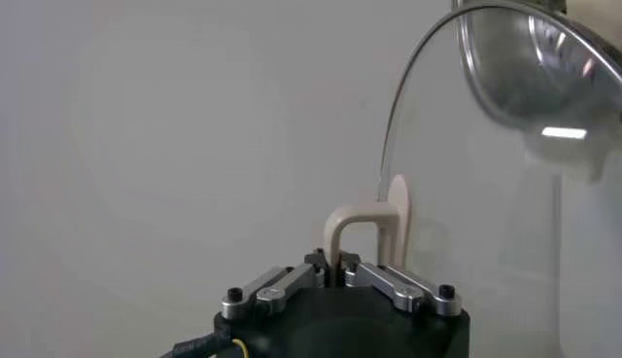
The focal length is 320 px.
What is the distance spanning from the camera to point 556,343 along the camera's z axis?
1.926ft

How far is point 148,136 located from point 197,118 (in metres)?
0.112

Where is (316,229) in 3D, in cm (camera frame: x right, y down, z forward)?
(1.0, 8.5, 61.0)

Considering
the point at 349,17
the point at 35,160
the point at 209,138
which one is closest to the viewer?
the point at 349,17

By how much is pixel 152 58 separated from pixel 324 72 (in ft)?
1.083

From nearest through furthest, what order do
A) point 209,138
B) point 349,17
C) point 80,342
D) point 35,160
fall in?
1. point 349,17
2. point 209,138
3. point 35,160
4. point 80,342

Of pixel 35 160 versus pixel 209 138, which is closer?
pixel 209 138

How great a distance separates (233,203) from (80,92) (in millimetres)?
377

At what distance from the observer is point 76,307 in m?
0.708

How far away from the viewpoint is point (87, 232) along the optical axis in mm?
676

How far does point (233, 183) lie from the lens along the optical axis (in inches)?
24.34

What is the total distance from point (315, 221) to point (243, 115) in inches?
9.40

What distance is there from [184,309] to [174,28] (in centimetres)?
55.8

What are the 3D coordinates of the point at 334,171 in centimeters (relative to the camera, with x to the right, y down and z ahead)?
(4.3, -2.3, 58.8)

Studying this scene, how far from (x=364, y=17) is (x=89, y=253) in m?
0.724

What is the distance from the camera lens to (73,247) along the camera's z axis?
686 millimetres

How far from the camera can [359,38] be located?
0.544 metres

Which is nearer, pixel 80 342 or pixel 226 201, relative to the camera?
pixel 226 201

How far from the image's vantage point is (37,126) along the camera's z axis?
653mm

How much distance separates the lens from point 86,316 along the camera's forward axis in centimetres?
70.8

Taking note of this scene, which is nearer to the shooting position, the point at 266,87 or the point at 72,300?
the point at 266,87

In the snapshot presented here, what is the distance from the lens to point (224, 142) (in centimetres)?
60.8

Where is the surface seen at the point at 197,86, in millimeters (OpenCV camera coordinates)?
(-212, -183, 599)
